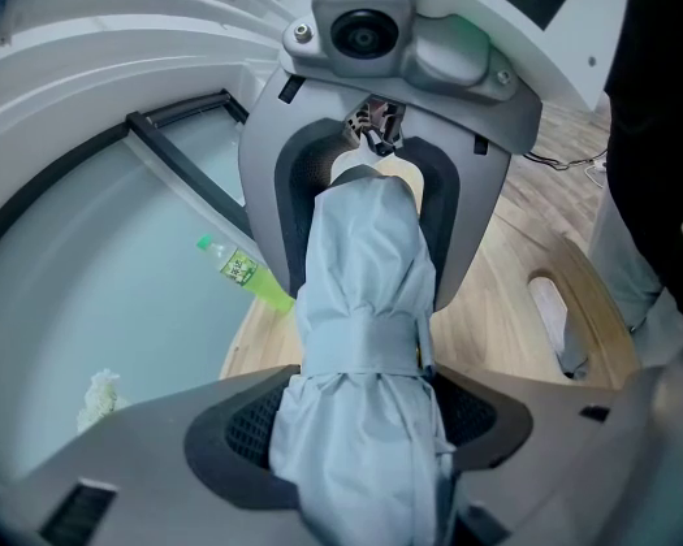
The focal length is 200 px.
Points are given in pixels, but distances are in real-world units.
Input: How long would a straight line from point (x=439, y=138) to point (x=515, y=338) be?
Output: 19.8 cm
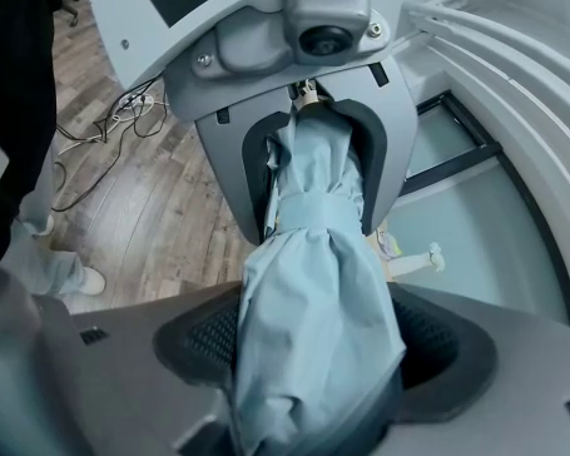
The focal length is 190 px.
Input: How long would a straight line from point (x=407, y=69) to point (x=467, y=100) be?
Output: 82.8 cm
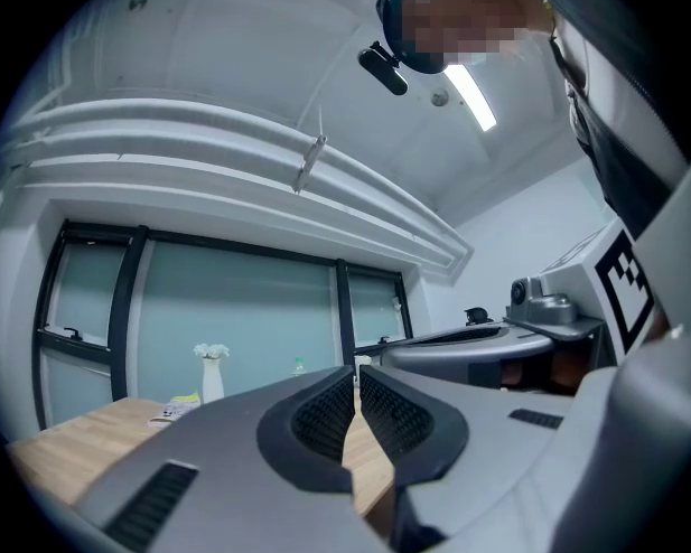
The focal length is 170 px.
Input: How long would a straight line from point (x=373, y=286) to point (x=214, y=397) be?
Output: 167.7 cm
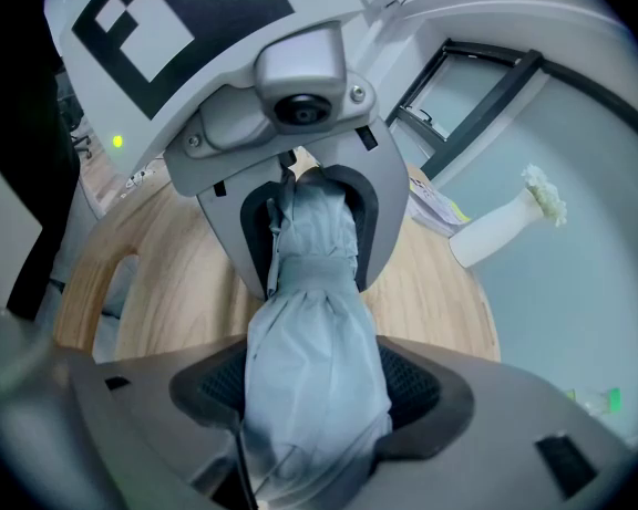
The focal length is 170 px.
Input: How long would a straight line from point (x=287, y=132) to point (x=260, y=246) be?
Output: 7.2 cm
